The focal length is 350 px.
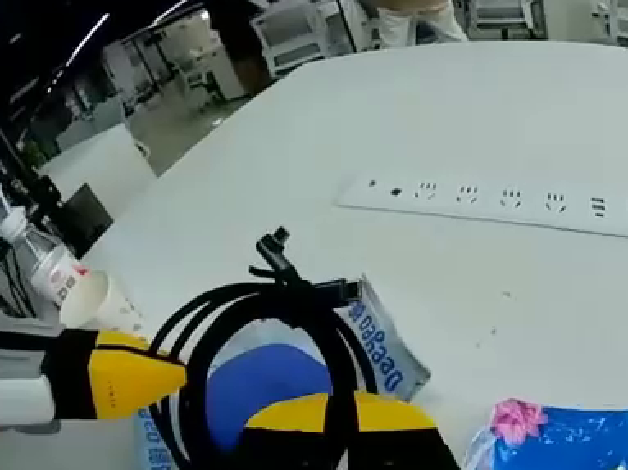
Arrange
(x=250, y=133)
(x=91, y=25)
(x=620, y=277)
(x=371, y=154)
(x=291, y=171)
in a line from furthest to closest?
(x=91, y=25)
(x=250, y=133)
(x=291, y=171)
(x=371, y=154)
(x=620, y=277)

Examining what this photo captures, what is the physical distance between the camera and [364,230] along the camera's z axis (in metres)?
0.313

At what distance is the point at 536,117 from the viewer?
0.346 meters

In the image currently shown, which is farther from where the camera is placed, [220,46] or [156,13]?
[156,13]

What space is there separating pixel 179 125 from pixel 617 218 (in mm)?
4293

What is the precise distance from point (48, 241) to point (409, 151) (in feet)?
1.320

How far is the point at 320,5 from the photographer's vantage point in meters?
2.943

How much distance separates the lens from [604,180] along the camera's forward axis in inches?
9.34

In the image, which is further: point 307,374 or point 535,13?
point 535,13

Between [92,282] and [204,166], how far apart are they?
0.357 m

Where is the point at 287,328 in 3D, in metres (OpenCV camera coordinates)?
(-0.019, 0.068, 0.245)

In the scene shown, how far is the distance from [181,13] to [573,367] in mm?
5363

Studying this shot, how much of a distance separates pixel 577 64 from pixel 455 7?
7.927 ft

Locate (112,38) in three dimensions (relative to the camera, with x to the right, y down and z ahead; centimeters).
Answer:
(-293.4, -280.8, 374.8)

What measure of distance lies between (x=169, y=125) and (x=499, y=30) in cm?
374.5

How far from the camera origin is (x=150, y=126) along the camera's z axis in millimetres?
3951

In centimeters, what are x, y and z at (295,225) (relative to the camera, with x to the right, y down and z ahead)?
(-1.8, -1.0, 35.6)

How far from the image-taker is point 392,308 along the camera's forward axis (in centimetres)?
24.0

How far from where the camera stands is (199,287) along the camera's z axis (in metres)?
0.340

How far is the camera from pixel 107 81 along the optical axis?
3.963 metres

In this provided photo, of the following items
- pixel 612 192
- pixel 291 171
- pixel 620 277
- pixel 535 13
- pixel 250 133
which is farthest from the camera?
pixel 535 13

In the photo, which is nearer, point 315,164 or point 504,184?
point 504,184

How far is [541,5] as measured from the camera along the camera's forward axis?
1765 millimetres
